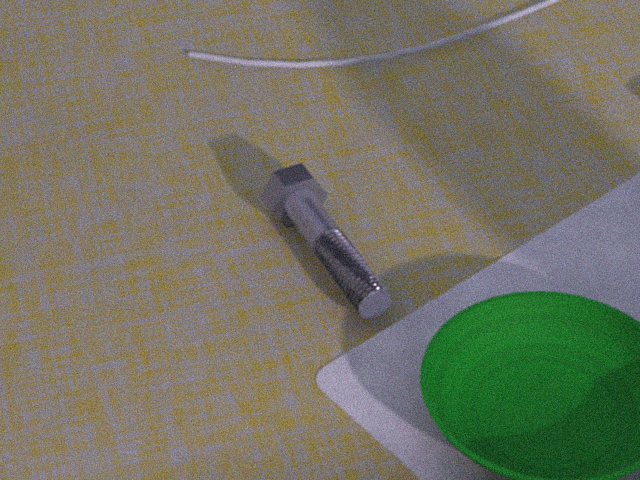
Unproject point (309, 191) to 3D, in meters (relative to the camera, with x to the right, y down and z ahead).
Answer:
(-0.006, -0.028, 0.774)

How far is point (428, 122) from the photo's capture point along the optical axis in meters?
0.861

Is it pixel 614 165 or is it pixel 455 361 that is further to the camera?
pixel 614 165

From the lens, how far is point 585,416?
66.7 centimetres

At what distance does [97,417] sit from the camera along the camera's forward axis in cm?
67.9

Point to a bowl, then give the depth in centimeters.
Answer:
[538, 386], 68.3 centimeters

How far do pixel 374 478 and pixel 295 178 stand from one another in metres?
0.198

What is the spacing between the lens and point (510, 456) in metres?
0.649

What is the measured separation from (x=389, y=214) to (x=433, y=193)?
0.108 feet

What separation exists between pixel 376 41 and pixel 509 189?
18.0 centimetres

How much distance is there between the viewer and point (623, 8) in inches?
37.76

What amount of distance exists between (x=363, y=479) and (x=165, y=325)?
0.149 m

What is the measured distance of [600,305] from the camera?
2.272ft

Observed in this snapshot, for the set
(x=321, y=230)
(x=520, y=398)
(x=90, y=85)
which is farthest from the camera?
(x=90, y=85)

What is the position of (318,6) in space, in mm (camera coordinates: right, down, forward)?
(-1, -167, 969)

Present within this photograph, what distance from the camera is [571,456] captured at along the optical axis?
2.128ft

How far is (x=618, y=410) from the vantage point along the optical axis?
2.195 ft

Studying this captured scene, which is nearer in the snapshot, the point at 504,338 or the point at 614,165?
the point at 504,338
